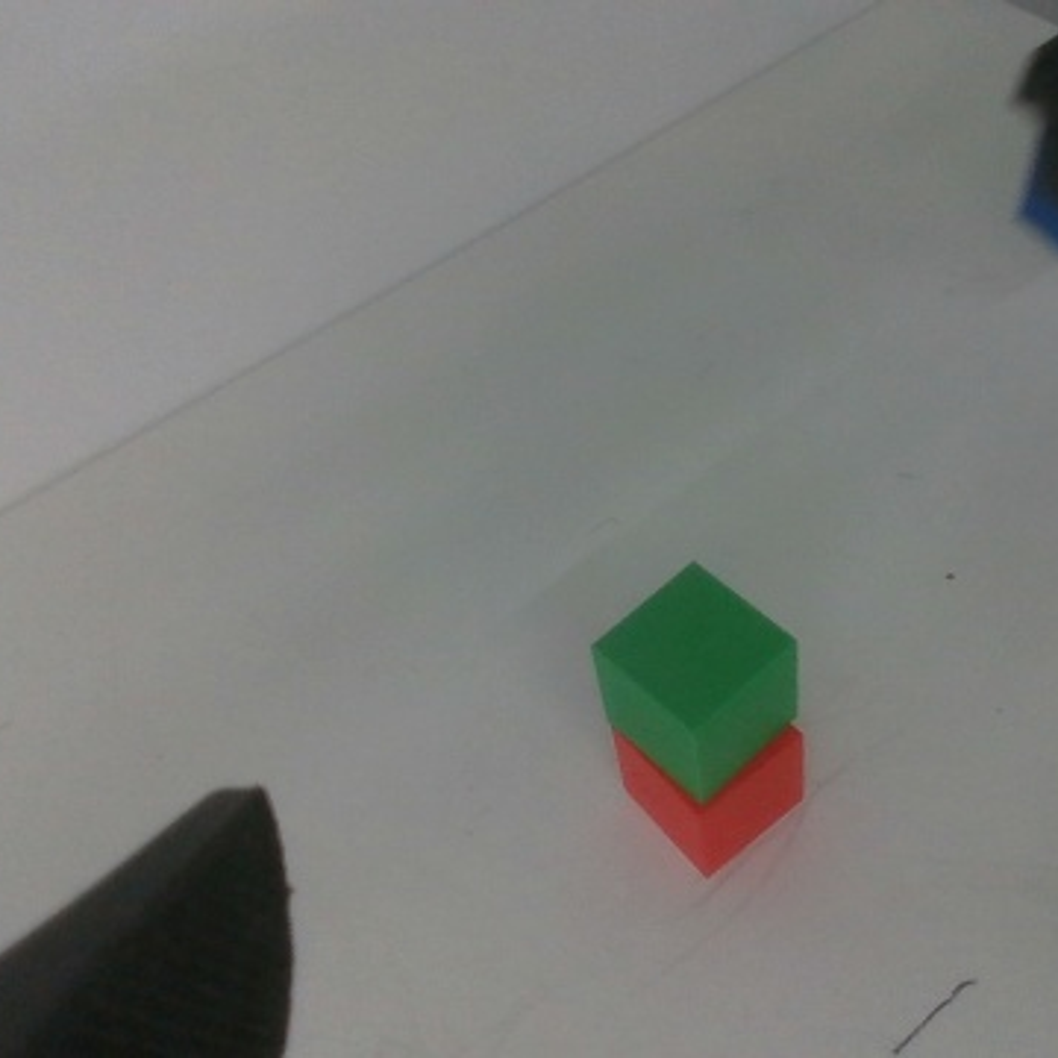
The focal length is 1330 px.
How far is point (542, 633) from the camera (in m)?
0.60
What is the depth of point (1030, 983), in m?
0.48
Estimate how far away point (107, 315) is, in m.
0.64
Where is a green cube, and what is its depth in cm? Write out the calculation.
Pixel: (697, 659)
Endpoints: (632, 611), (765, 744)
Size in the image = √((765 − 632)² + (744 − 611)²) = 188 px
Actual size ≈ 6.9 cm
Depth = focal length × actual size ÷ size in the image = 1330 × 6.9 ÷ 188 = 48.8 cm
